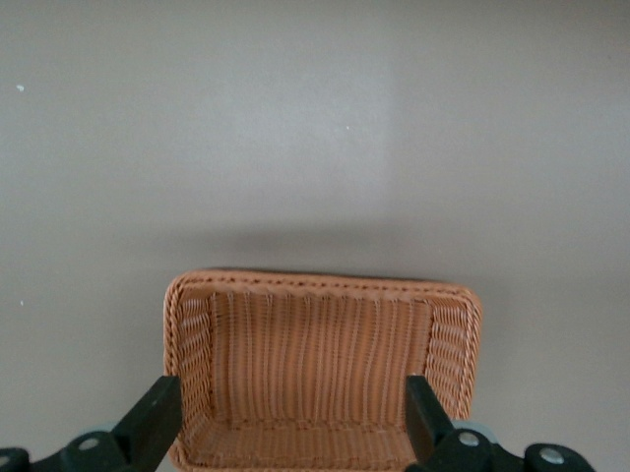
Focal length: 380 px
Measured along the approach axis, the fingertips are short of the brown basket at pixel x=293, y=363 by 30.1 cm.
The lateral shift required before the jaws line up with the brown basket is 2.0 cm left.
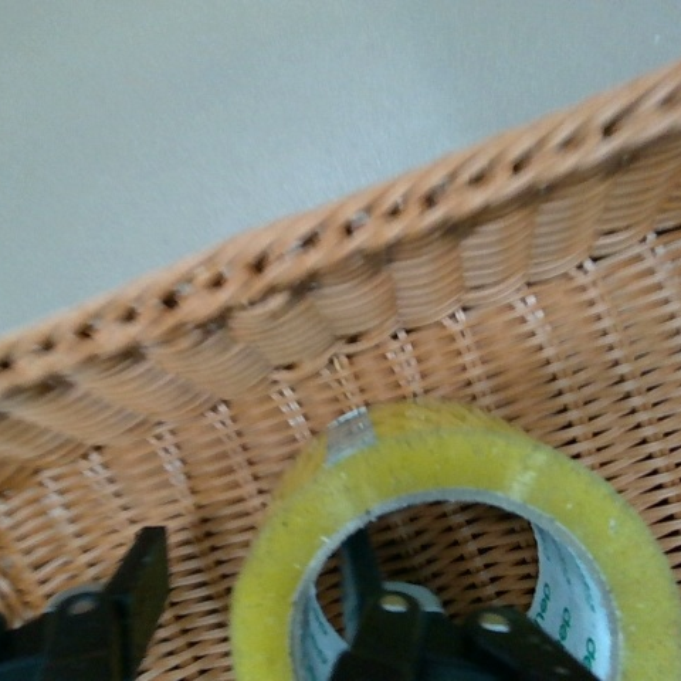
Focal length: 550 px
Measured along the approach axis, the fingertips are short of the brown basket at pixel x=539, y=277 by 1.5 cm.
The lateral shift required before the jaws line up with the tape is 8.8 cm right.
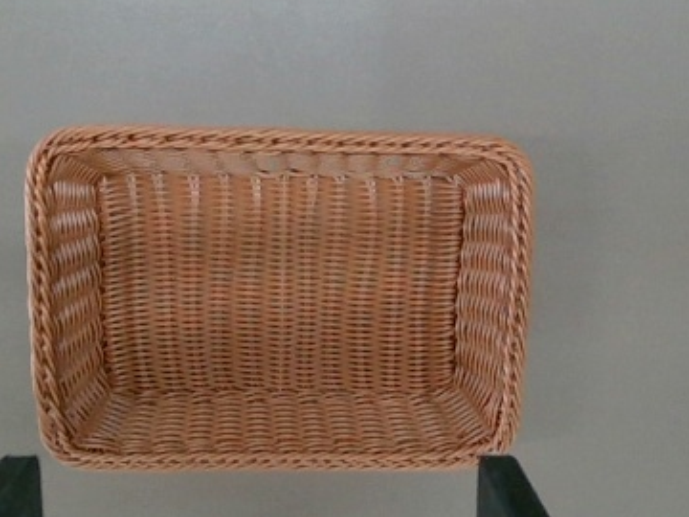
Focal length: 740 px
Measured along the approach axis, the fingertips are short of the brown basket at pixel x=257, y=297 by 39.9 cm.
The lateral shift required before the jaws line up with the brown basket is 2.9 cm left.
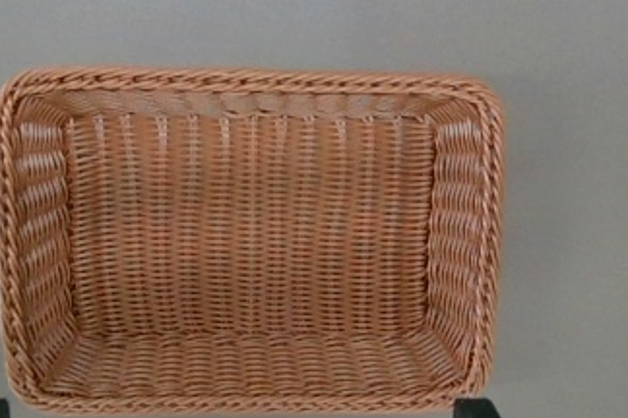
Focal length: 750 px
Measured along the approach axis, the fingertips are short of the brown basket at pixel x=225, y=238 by 40.0 cm.
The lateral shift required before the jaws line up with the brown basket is 3.2 cm left.
